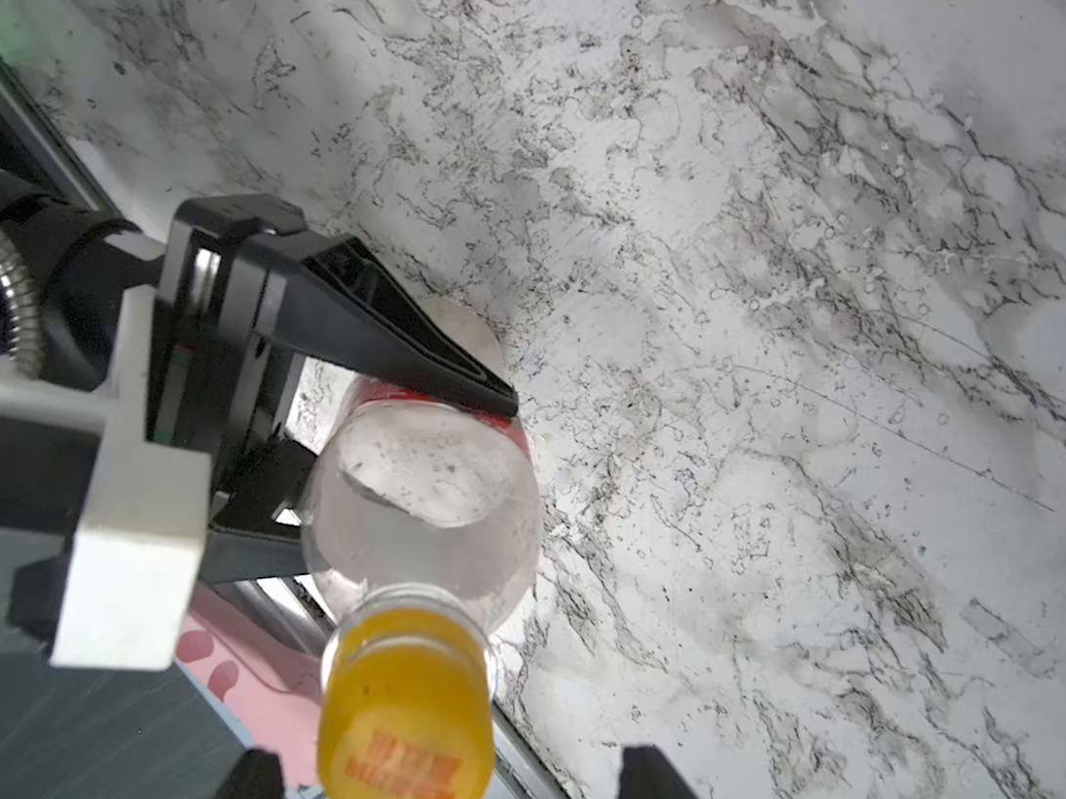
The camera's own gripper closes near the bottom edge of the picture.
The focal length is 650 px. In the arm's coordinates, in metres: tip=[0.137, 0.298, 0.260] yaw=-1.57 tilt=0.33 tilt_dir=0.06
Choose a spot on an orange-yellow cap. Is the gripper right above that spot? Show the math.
Orange-yellow cap: at (407, 745)
Spot straight below the gripper: (463, 775)
Offset right in the image: about -0.008 m
Offset up in the image: about 0.005 m
Image right, in the arm's axes = (cos(yaw), sin(yaw)) = (cos(-1.57), sin(-1.57)) = (0.001, -1.000)
Image up, in the arm's axes = (-sin(yaw), cos(yaw)) = (1.000, 0.001)
Move = offset right * image right + offset up * image up = -0.008 * (0.001, -1.000) + 0.005 * (1.000, 0.001) = (0.005, 0.008) m
Target = tip + move = (0.137, 0.298) + (0.005, 0.008) = (0.142, 0.306) m
Length of the move = sqrt(0.005^2 + 0.008^2) = 0.009 m
Lined up (within 0.02 m)? 0.009 < 0.02, so yes
